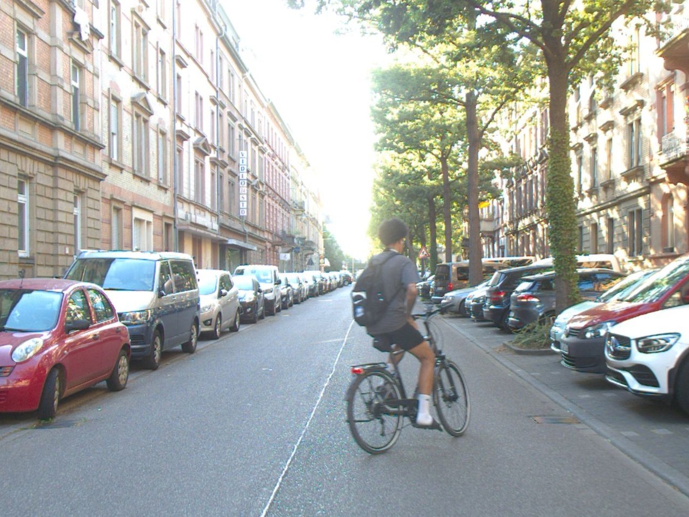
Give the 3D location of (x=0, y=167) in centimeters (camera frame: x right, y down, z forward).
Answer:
(-846, -212, 2161)

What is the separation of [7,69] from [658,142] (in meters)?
22.5

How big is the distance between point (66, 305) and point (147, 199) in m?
25.2

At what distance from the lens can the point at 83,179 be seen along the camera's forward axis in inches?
1071

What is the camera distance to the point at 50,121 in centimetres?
2462

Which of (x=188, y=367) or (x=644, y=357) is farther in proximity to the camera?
(x=188, y=367)

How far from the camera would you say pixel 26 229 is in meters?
23.8

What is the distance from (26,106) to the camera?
23.8 m

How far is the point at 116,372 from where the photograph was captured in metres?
12.0

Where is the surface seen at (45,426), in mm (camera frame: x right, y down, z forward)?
(-3200, 1720, 9362)

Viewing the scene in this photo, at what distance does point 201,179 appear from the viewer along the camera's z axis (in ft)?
153

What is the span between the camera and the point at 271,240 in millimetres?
76560

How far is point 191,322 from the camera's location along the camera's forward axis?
1717cm

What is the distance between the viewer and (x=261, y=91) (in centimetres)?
6862

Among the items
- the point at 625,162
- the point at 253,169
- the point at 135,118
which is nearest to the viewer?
the point at 135,118

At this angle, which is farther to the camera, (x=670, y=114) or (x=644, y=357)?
(x=670, y=114)

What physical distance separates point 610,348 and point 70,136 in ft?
66.4

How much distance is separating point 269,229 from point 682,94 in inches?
1932

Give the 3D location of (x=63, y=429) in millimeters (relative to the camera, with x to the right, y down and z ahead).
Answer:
(-2881, 1671, 8962)

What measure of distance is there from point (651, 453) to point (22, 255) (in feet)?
65.0

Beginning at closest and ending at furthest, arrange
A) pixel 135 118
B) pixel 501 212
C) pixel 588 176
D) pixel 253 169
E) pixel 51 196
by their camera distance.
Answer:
pixel 51 196 < pixel 135 118 < pixel 588 176 < pixel 253 169 < pixel 501 212

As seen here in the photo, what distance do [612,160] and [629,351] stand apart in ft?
103

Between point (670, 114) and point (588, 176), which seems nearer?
point (670, 114)
